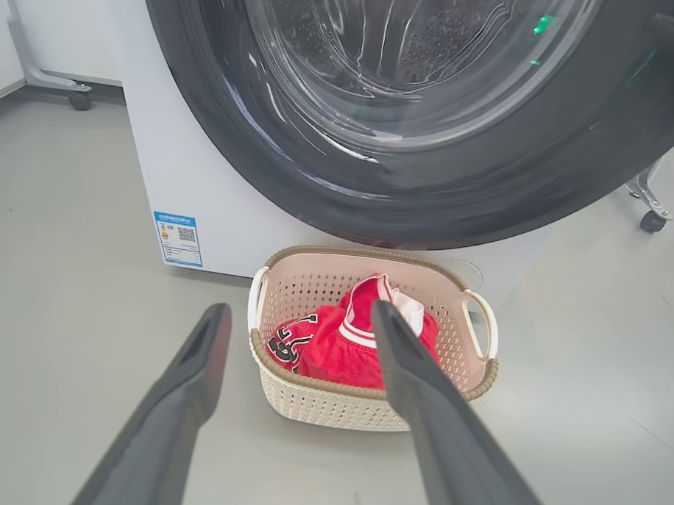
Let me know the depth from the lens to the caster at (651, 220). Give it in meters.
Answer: 1.038 m
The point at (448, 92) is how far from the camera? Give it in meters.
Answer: 0.386 m
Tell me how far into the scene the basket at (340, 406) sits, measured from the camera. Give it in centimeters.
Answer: 38.8 cm
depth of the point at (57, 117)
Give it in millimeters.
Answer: 886 mm
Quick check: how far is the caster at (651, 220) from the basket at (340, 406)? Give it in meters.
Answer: 1.093 m
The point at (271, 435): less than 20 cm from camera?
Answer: no
